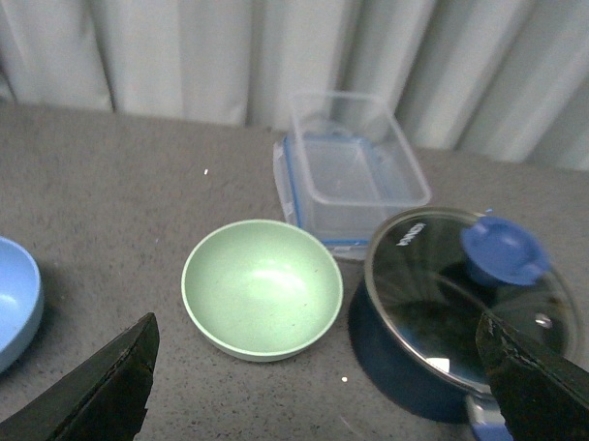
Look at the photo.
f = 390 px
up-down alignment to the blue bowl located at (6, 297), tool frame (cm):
14.4 down
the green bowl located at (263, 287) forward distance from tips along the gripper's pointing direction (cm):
22.1
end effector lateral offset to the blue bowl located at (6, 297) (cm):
24.8 to the left
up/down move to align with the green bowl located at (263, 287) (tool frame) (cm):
15.9 down
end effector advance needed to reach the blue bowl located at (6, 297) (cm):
18.6
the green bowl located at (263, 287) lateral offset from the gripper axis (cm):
2.5 to the left
